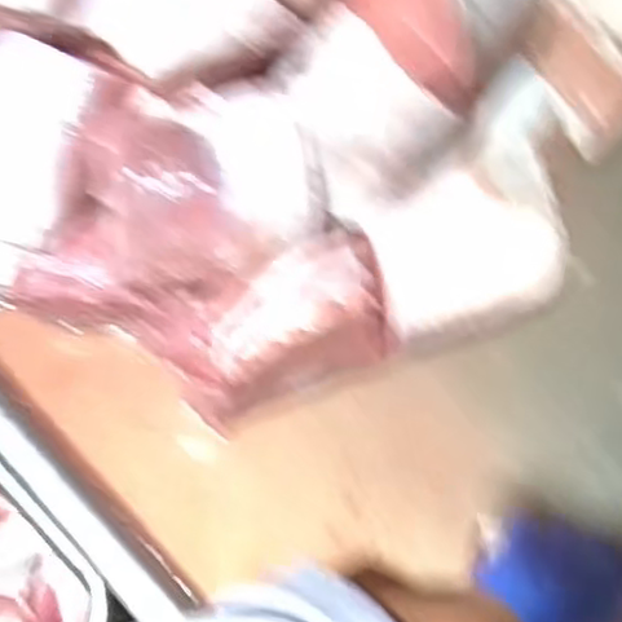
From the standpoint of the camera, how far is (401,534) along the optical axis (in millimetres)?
680

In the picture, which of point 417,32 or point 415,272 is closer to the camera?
point 417,32

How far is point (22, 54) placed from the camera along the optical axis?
30.63 inches

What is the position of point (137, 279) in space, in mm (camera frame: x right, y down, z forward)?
(-133, -23, 669)

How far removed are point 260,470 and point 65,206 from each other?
0.25m

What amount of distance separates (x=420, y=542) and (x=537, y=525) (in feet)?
0.35

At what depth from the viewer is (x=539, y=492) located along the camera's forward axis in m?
0.69

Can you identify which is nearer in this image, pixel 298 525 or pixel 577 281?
pixel 298 525

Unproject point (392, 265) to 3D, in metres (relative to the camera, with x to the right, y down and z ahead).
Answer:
(0.066, -0.036, 0.713)

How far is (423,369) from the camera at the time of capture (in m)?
0.71

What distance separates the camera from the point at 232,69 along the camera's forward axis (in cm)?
68.5

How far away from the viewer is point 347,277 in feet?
2.18

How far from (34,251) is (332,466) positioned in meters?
0.29

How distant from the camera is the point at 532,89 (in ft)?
2.53

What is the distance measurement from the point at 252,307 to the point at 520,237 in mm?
238

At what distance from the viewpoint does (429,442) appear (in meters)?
0.70

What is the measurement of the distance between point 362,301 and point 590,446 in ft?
0.76

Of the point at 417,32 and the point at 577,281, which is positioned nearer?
the point at 417,32

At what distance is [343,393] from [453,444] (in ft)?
0.32

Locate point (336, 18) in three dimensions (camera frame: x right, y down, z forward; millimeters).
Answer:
(19, -219, 663)

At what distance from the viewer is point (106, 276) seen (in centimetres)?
66.8
